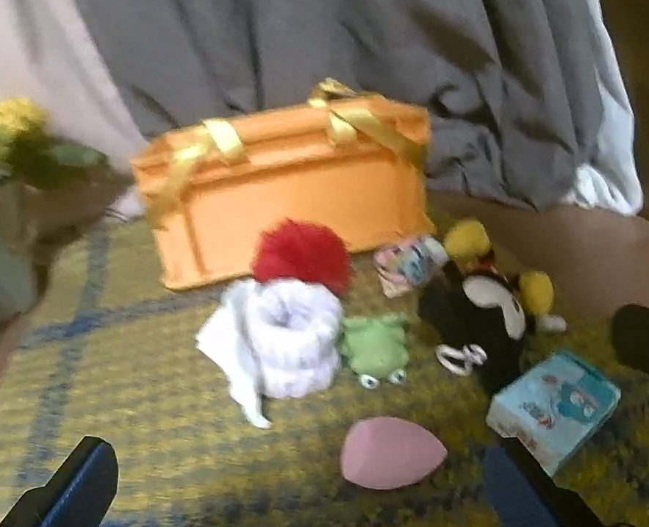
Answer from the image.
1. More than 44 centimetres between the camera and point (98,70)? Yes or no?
yes
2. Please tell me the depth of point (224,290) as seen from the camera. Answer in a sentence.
The range from the camera to point (224,290) is 43.8 centimetres.
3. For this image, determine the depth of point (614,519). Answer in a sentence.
From where the picture was taken, point (614,519) is about 16.5 centimetres away.
